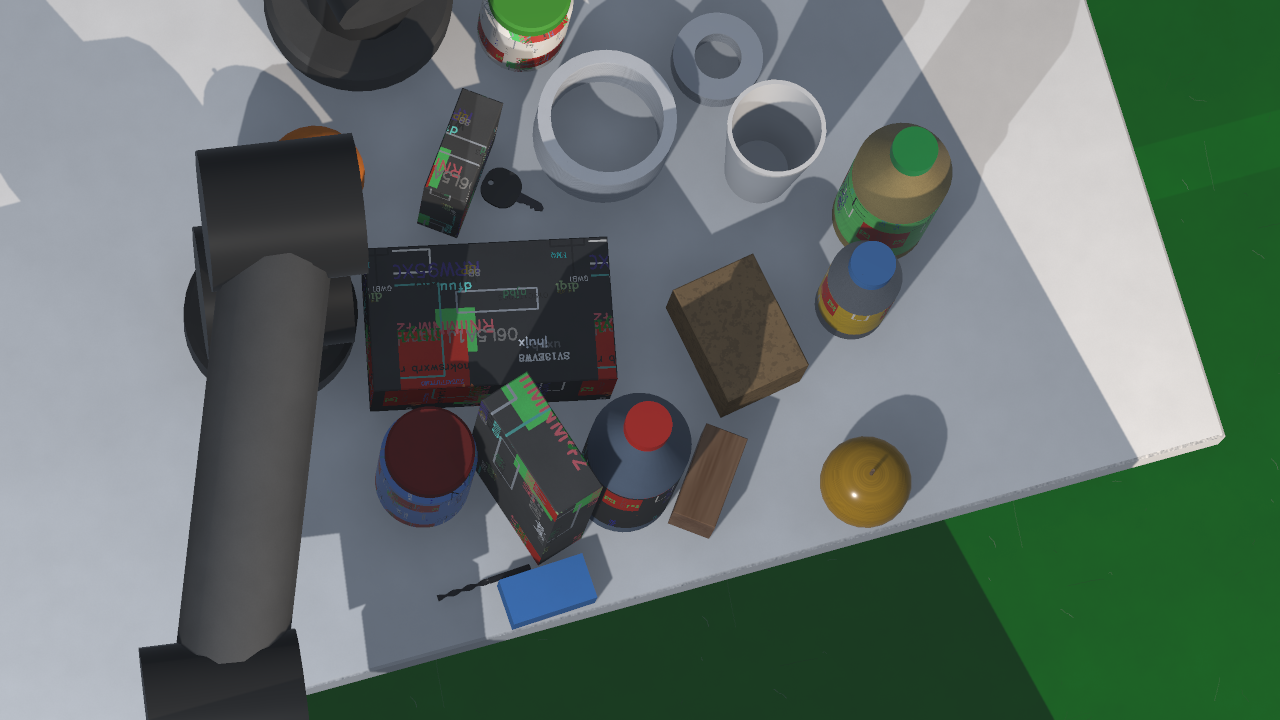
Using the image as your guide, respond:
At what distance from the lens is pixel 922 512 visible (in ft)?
11.50

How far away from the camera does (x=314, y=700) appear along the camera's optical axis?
4063 millimetres

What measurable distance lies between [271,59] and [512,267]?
0.23 metres

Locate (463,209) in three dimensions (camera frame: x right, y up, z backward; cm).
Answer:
(-11.6, 9.9, -344.2)

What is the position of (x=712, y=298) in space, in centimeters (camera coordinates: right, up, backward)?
(4.8, 4.1, -347.1)

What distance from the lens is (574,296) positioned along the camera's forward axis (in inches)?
135.87

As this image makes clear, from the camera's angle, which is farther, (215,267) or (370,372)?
(370,372)

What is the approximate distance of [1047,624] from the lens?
162.51 inches

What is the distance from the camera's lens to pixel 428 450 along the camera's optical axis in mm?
3375

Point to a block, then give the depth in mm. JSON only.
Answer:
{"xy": [547, 591], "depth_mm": 3450}

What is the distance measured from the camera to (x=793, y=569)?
4.12 metres

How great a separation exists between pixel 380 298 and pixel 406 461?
127 mm

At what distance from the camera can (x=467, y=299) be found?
11.300ft

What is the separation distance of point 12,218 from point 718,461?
0.50 m

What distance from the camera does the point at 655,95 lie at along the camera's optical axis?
351.3cm

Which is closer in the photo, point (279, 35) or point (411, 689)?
point (279, 35)

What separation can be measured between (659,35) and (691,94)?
0.164 feet

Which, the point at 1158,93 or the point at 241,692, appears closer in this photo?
the point at 241,692

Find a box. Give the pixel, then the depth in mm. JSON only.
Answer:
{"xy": [534, 468], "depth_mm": 3308}
